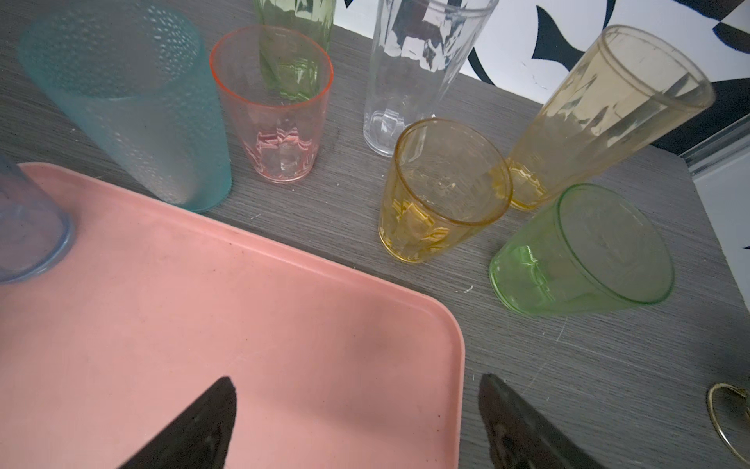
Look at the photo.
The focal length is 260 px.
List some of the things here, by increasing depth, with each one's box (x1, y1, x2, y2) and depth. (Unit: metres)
blue plastic cup: [18, 0, 231, 211]; 0.155 m
amber plastic cup: [508, 25, 715, 211]; 0.174 m
green plastic cup: [489, 184, 675, 315]; 0.192 m
pink tray: [0, 163, 464, 469]; 0.192 m
clear plastic cup: [364, 0, 498, 156]; 0.193 m
pink plastic cup: [210, 25, 333, 183]; 0.202 m

